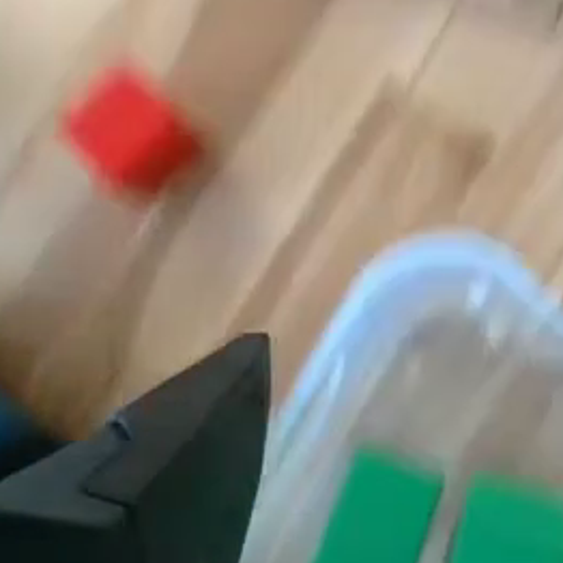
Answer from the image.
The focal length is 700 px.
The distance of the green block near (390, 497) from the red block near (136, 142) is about 133 mm.
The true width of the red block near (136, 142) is 36 mm.
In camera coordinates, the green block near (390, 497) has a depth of 210 mm.
